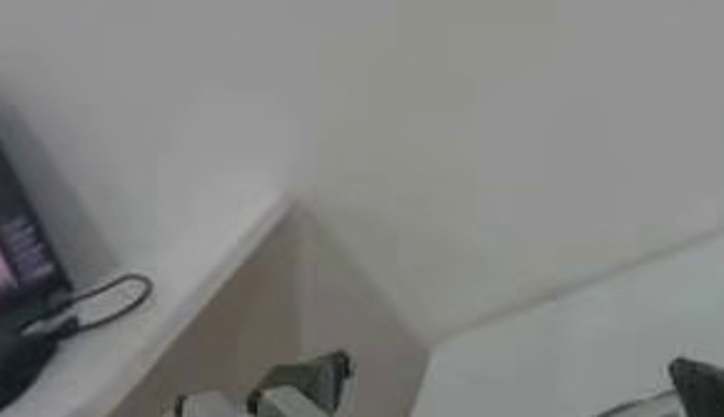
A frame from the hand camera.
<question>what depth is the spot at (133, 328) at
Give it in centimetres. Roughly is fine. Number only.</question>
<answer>65</answer>
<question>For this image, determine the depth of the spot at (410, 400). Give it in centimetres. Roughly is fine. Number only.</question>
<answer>87</answer>
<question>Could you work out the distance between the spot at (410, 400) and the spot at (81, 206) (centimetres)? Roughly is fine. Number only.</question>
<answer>41</answer>
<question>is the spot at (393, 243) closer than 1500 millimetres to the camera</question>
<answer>yes</answer>
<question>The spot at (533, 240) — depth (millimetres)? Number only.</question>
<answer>771</answer>
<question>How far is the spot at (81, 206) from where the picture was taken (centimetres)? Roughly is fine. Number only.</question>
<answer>93</answer>
